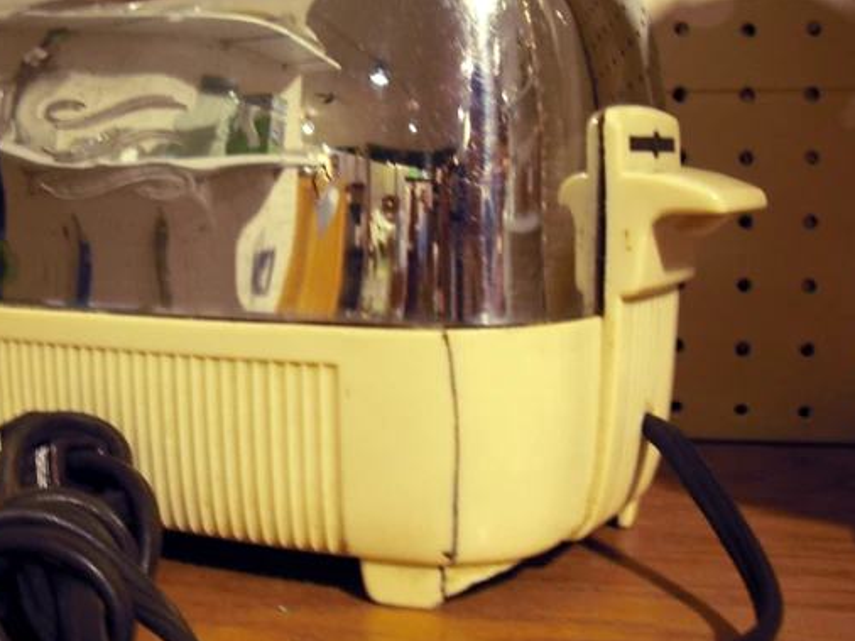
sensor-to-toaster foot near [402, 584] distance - 42.1cm.
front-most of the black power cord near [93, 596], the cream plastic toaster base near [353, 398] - The black power cord.
